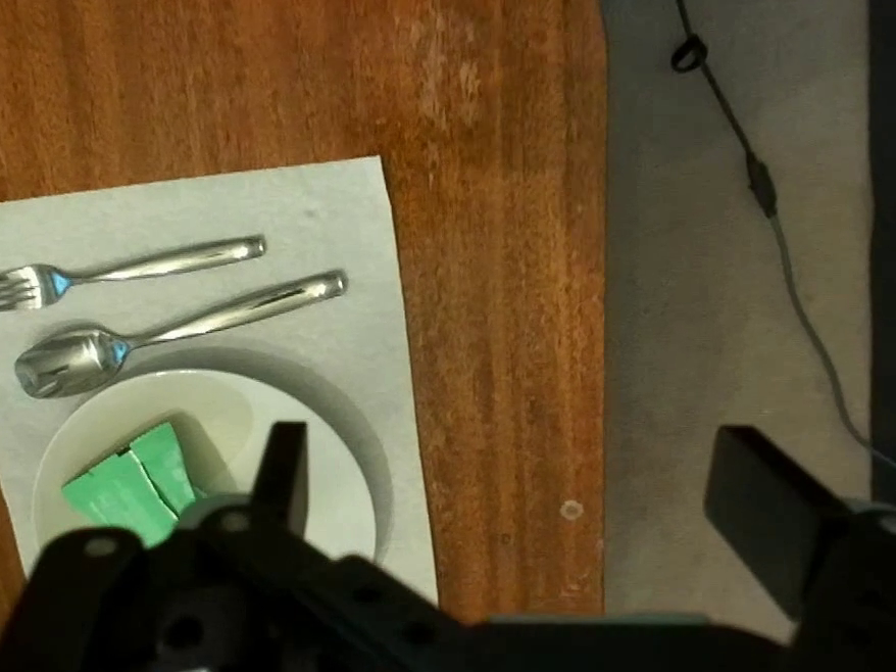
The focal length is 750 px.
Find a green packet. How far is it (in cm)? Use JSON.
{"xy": [135, 491], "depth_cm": 47.3}
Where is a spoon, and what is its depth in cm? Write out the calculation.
Pixel: (70, 364)
Opposite edges: (19, 380), (342, 272)
Span in the image = √((342 − 19)² + (380 − 272)²) = 341 px
True span ≈ 21.3 cm
Depth = focal length × true span / span in the image = 750 × 21.3 / 341 = 46.8 cm
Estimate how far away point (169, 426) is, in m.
0.464
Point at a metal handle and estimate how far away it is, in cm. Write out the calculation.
Pixel: (280, 299)
Opposite edges: (128, 343), (346, 280)
Span in the image = √((346 − 128)² + (343 − 280)²) = 227 px
True span ≈ 14.2 cm
Depth = focal length × true span / span in the image = 750 × 14.2 / 227 = 46.9 cm
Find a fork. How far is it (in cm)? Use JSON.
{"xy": [30, 287], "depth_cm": 46.1}
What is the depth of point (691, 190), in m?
1.161
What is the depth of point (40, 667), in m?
0.084
